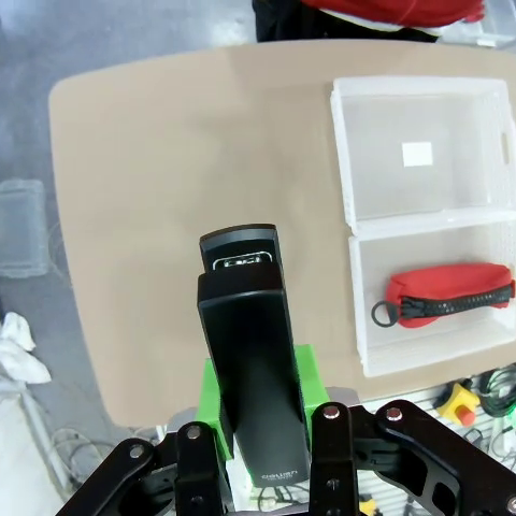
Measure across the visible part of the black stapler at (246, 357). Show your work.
True span ≈ 2.6 cm
Edges: (213, 363), (294, 350)
Apparent span = sqrt((294 - 213)^2 + (363 - 350)^2) = 82 px
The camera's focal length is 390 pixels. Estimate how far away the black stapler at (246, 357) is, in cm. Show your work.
Depth = focal length * true span / apparent span = 390 * 2.6 / 82 = 12.4 cm
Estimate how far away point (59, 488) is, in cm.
147.4
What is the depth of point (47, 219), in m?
1.30
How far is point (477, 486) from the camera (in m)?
0.07
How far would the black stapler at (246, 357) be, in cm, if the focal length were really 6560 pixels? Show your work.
Depth = focal length * true span / apparent span = 6560 * 2.6 / 82 = 208.0 cm
